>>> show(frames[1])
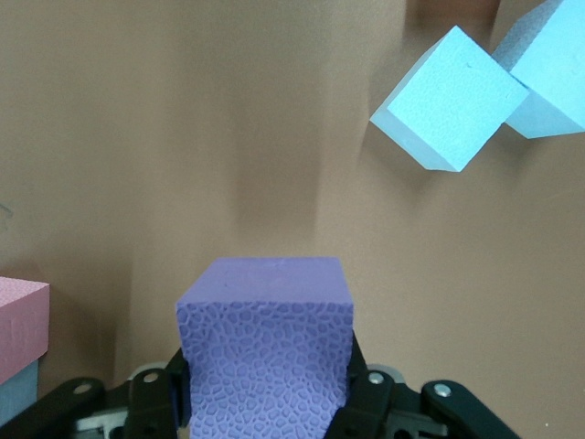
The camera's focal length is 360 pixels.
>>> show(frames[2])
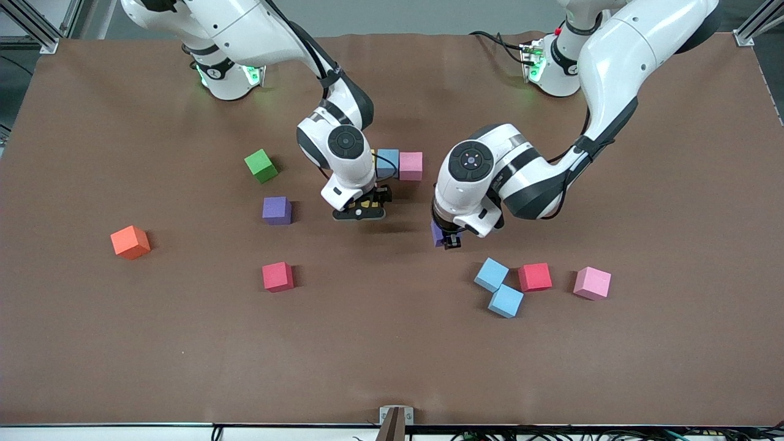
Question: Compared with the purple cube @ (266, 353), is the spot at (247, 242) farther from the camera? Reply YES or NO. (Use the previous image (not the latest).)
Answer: YES.

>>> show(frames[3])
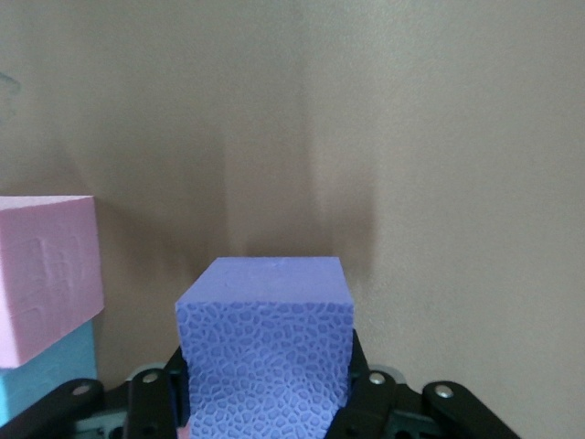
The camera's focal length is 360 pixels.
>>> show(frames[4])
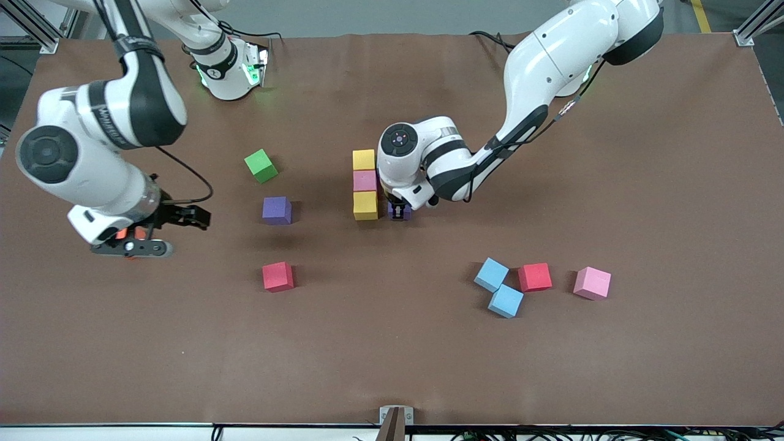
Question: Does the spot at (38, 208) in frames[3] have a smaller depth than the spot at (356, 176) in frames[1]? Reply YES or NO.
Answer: YES.

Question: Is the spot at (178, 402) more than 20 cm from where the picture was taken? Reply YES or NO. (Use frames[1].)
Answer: NO.

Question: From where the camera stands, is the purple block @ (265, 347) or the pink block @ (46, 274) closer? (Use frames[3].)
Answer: purple block

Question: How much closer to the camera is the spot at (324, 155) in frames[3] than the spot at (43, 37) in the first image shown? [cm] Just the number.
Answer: 9.0

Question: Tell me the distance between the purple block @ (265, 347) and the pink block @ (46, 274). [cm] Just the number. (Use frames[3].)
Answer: 10.5

